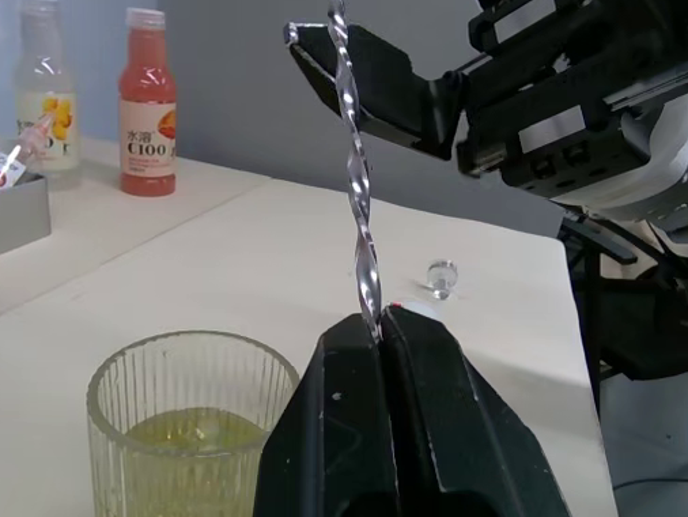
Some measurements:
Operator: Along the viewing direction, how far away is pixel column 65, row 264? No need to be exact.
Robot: The camera sees pixel column 65, row 264 at a depth of 43cm.
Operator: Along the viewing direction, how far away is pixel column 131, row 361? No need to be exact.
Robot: The camera sees pixel column 131, row 361 at a depth of 19cm.
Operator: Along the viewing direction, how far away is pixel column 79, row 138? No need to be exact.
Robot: The camera sees pixel column 79, row 138 at a depth of 59cm.
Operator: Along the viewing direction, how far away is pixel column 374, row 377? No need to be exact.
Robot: The camera sees pixel column 374, row 377 at a depth of 7cm.
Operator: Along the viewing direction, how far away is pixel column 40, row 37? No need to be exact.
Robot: The camera sees pixel column 40, row 37 at a depth of 54cm.
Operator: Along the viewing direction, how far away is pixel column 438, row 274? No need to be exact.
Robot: The camera sees pixel column 438, row 274 at a depth of 48cm.
